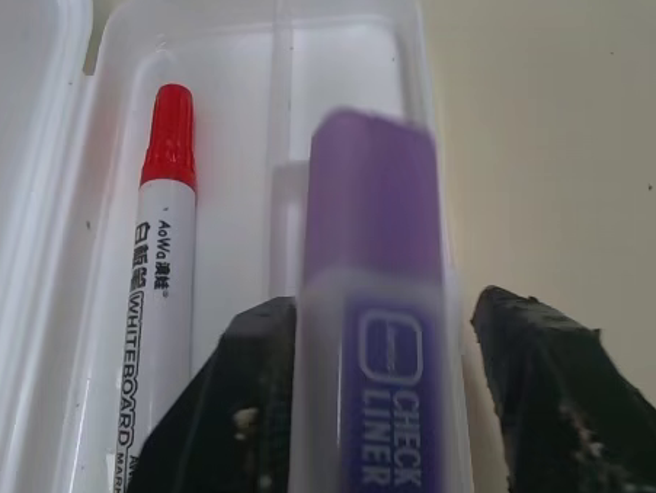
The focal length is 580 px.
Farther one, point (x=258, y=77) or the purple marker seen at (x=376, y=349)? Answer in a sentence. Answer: Comparing how far point (x=258, y=77) and the purple marker seen at (x=376, y=349) are from the camera, the farther is point (x=258, y=77).
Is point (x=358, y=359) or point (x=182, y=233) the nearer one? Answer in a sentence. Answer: Of point (x=358, y=359) and point (x=182, y=233), the one in front from the camera's view is point (x=358, y=359).
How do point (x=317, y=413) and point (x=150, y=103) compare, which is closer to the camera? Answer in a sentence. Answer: In the depth comparison of point (x=317, y=413) and point (x=150, y=103), the closer one is point (x=317, y=413).
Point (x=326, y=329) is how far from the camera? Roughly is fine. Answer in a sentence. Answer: From where the picture was taken, point (x=326, y=329) is about 92 millimeters away.
